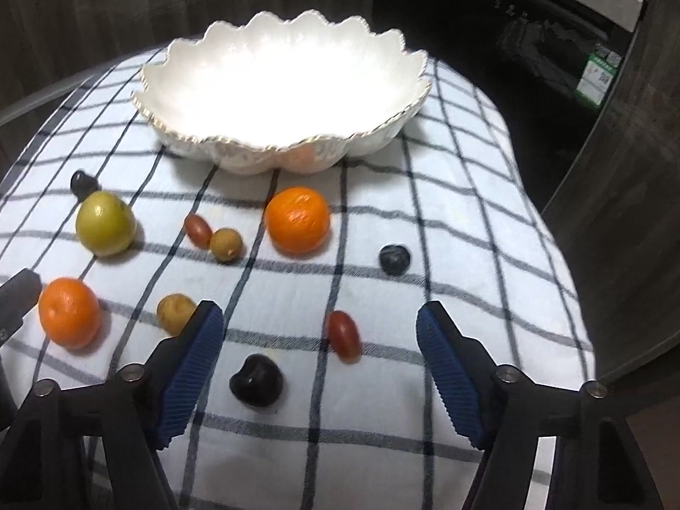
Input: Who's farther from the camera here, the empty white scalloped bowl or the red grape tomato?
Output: the empty white scalloped bowl
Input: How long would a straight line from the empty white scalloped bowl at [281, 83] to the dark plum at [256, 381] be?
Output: around 12.9 inches
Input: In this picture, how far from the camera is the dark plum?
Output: around 6.0 inches
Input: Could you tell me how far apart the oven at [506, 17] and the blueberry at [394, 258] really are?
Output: around 18.5 inches
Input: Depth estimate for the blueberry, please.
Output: around 8.5 inches
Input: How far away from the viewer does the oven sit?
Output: around 16.3 inches
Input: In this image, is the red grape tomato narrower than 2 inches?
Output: yes
